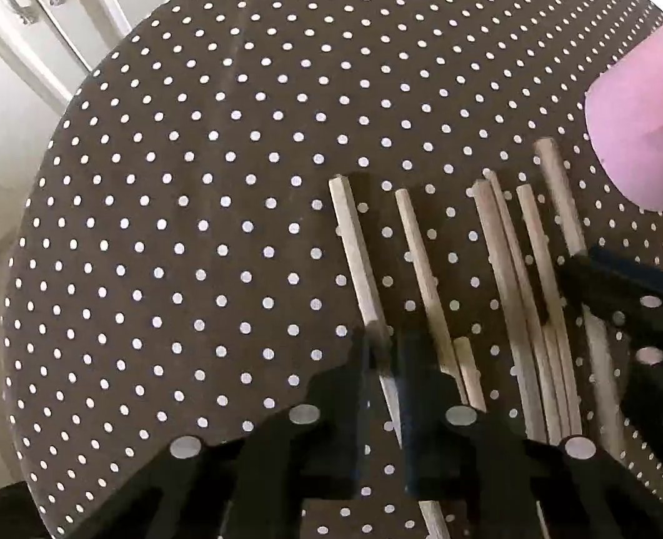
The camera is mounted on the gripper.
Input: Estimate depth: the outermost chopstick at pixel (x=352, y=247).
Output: 5.0 in from the camera.
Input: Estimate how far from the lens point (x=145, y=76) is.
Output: That's 5.2 in.
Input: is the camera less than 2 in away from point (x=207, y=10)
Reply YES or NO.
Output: NO
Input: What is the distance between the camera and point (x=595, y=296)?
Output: 4.3 in, roughly.
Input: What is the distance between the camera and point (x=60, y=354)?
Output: It's roughly 4.7 in from the lens.
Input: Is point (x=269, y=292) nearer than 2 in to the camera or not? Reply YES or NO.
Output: NO
